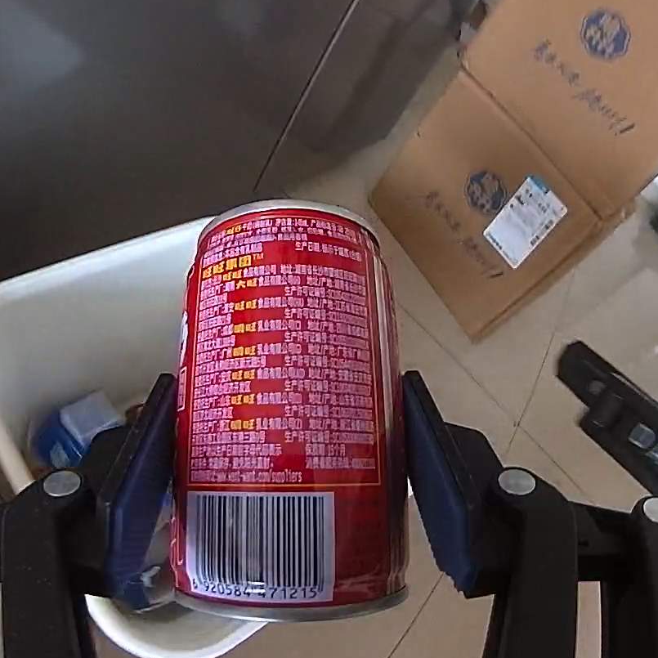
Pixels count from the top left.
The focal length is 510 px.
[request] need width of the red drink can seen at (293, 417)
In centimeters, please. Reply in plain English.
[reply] A gripper closing on the red drink can seen at (293, 417) needs an opening of about 4.7 cm.
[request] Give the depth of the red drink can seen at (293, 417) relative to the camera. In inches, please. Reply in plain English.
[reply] Measured from the camera, the red drink can seen at (293, 417) is 3.4 in away.
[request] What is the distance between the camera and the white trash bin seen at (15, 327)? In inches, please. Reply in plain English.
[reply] The distance between the lens and the white trash bin seen at (15, 327) is 10.3 in.
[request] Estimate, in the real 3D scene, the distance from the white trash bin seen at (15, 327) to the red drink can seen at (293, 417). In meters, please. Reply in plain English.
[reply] The distance separating the white trash bin seen at (15, 327) and the red drink can seen at (293, 417) is roughly 0.236 m.
